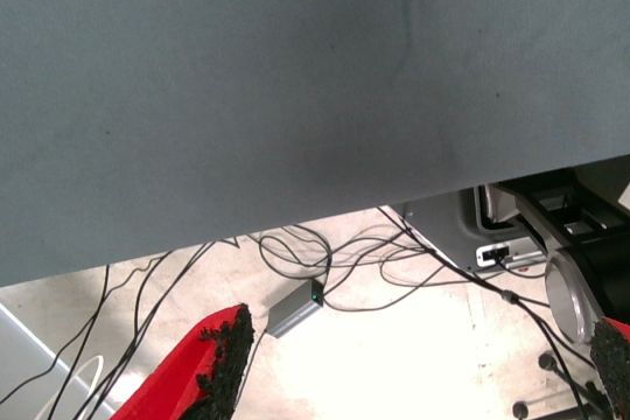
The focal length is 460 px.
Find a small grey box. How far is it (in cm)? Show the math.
Location: (294, 309)
Endpoints: (265, 330), (324, 286)
Span in the image = sqrt((324 - 265)^2 + (330 - 286)^2) = 74 px
Real span: about 23.6 cm
Distance from the camera = focal length * real span / span in the image = 460 * 23.6 / 74 = 146.7 cm
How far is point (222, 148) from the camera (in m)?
0.19
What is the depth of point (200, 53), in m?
0.16
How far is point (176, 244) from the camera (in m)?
0.22
